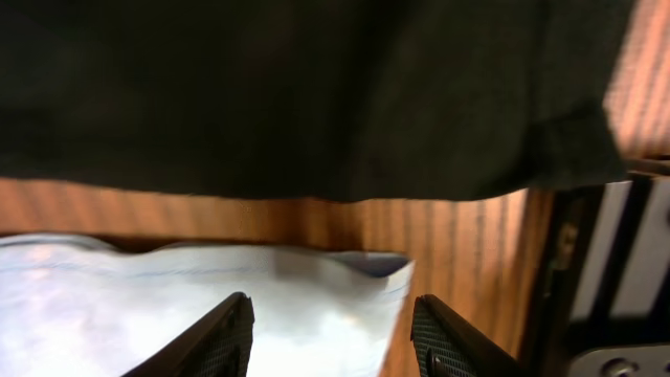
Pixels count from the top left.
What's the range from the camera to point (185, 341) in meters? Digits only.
0.065
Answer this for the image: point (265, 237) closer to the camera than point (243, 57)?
No.
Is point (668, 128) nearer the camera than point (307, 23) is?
No.
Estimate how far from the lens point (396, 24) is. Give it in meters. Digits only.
0.080
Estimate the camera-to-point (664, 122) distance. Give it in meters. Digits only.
0.106
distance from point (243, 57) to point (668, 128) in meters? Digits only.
0.131
